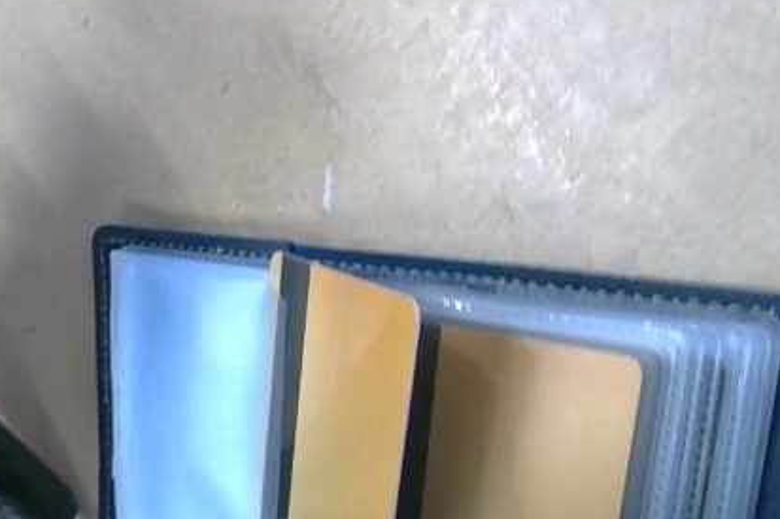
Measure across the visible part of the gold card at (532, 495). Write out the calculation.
Physical size ≈ 3.3 cm
Opposite edges: (426, 478), (620, 509)
Size in pixels = √((620 - 426)² + (509 - 478)²) = 196 px
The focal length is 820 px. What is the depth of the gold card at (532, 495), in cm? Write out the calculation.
Distance = focal length · physical size / size in pixels = 820 · 3.3 / 196 = 13.8 cm
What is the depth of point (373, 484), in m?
0.138
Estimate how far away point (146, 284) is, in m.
0.183
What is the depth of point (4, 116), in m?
0.224
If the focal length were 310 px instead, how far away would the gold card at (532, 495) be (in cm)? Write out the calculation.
Distance = focal length · physical size / size in pixels = 310 · 3.3 / 196 = 5.2 cm
